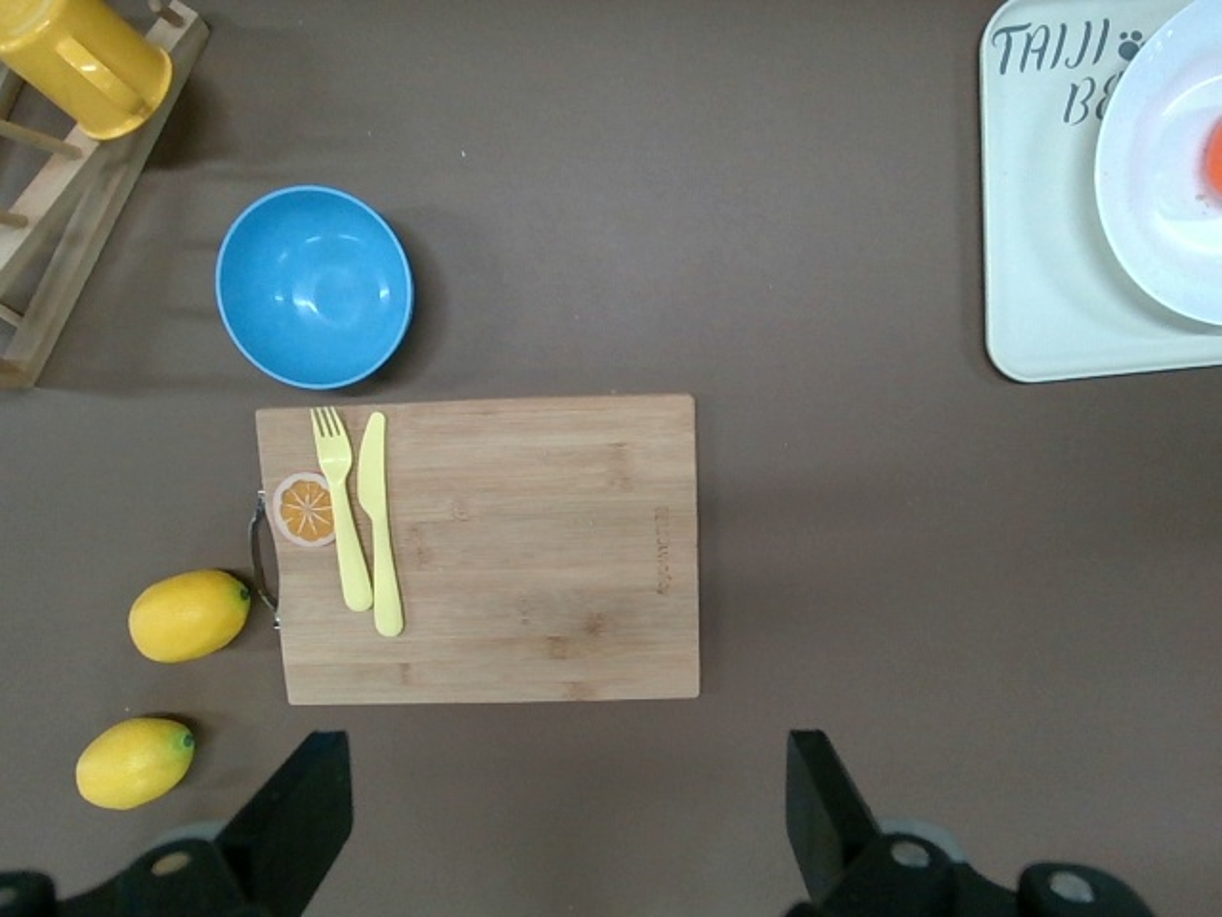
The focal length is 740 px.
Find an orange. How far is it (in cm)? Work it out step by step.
Position in the image: (302, 520)
Endpoints: (302, 472), (302, 545)
Size in pixels = 545 − 472 = 73 px
True size ≈ 5.6 cm
Depth = focal length × true size ÷ size in pixels = 740 × 5.6 ÷ 73 = 56.8 cm
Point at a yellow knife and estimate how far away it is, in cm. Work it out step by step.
Position in the image: (371, 472)
Endpoints: (368, 424), (387, 635)
Size in pixels = √((387 − 368)² + (635 − 424)²) = 212 px
True size ≈ 16.3 cm
Depth = focal length × true size ÷ size in pixels = 740 × 16.3 ÷ 212 = 56.9 cm
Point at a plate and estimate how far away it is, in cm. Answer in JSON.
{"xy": [1159, 211], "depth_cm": 52.6}
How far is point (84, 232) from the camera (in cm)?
52.6
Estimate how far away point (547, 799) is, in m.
0.606
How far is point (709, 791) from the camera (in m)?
0.601
